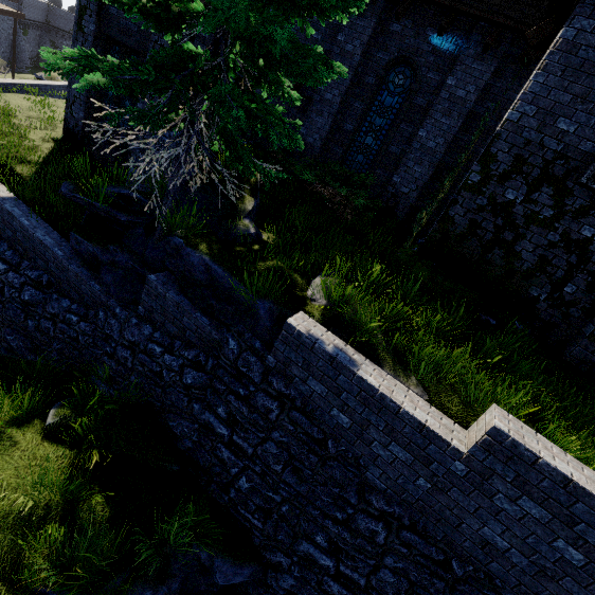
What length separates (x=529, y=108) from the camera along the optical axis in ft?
22.2

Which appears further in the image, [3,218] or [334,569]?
[3,218]

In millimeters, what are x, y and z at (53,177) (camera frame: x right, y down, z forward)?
(-7626, -3763, 10387)

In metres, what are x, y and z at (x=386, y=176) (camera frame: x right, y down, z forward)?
(2.99, -4.08, 11.22)

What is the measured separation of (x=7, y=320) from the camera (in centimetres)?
865

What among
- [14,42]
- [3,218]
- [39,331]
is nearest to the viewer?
[39,331]

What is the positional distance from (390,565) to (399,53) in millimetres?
12644

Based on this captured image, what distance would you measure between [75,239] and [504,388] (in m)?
9.14

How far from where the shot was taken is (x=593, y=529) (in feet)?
13.2

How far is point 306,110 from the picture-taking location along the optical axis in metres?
11.9

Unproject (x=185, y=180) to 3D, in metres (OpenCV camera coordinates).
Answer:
(-2.57, -2.69, 7.66)

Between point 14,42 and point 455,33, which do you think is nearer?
point 455,33

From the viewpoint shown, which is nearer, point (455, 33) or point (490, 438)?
point (490, 438)

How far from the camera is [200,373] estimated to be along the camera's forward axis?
20.6ft

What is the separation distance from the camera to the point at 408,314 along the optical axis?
6403mm

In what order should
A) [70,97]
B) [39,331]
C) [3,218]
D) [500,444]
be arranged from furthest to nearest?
[70,97] > [3,218] > [39,331] > [500,444]

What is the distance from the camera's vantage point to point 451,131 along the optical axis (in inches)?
389

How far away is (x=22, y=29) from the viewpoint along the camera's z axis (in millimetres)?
44508

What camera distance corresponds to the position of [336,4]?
4953 mm

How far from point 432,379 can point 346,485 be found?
7.07ft

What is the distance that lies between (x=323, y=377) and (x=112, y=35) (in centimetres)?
1367

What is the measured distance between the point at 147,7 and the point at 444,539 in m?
9.40

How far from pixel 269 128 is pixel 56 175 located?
9636 millimetres
